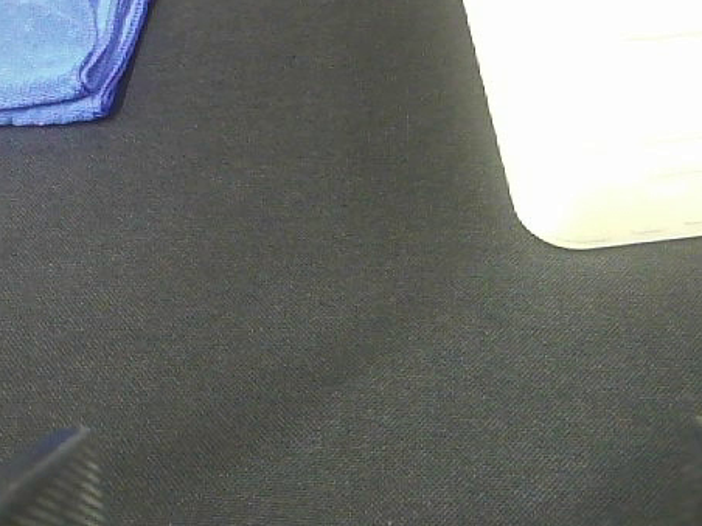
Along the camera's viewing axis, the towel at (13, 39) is 0.510 meters out.
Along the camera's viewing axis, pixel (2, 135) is 0.481 meters out.
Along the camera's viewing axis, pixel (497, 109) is 0.406 meters out.
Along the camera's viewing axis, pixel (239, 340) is 0.386 meters out.
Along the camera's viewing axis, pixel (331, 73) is 0.496 meters out.
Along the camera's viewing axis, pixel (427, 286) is 0.396 meters out.
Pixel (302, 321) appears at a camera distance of 0.390 meters.
